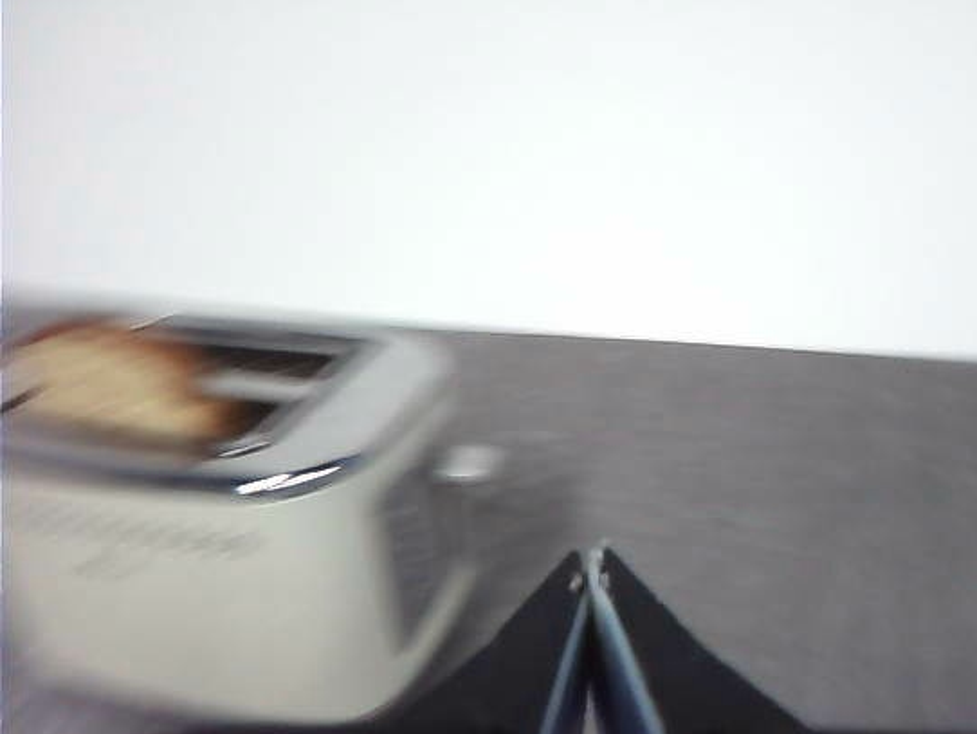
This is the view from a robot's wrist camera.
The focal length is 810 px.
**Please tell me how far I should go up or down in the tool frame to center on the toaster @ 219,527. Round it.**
Down 0.11 metres

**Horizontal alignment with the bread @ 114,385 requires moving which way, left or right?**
Left

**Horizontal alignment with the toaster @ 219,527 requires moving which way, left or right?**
Left

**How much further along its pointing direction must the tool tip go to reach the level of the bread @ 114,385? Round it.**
0.27 metres

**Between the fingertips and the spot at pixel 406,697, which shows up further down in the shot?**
The spot at pixel 406,697

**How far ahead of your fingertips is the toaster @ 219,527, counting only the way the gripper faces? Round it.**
0.22 metres

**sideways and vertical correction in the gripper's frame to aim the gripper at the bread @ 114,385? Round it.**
Left 0.23 metres; down 0.06 metres

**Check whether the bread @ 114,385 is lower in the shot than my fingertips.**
No

